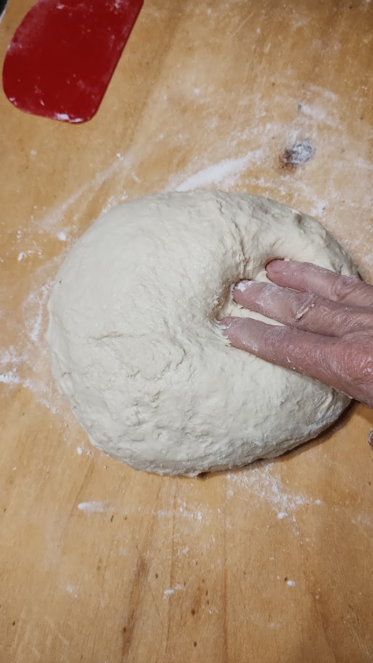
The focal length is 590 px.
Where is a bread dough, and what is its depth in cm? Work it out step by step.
Location: (177, 337)
Edges: (177, 193), (190, 475)
Size in pixels = sqrt((190 - 177)^2 + (475 - 193)^2) = 282 px
Real size: about 19.5 cm
Depth = focal length * real size / size in pixels = 590 * 19.5 / 282 = 40.8 cm
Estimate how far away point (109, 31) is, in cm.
53.5
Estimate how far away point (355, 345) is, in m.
0.312
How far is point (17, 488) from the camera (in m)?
0.451
